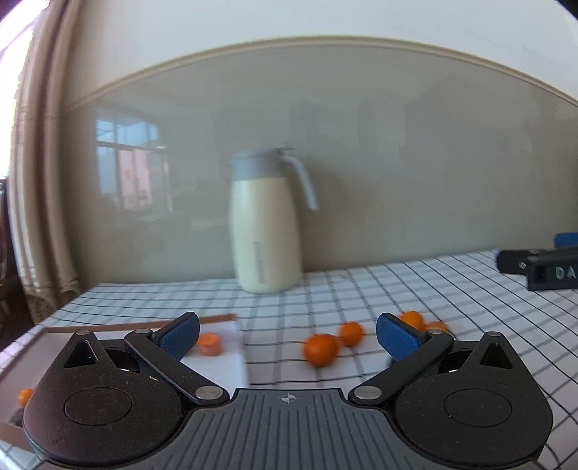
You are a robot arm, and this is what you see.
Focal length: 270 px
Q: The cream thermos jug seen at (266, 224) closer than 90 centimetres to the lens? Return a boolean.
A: True
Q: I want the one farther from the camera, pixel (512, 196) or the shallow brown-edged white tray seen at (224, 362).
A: pixel (512, 196)
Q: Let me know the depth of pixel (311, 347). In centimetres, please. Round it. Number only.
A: 29
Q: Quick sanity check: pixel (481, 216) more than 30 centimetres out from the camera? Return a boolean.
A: True
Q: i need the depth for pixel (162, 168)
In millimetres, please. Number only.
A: 587
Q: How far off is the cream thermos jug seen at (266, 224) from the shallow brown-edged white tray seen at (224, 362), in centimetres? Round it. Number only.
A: 26
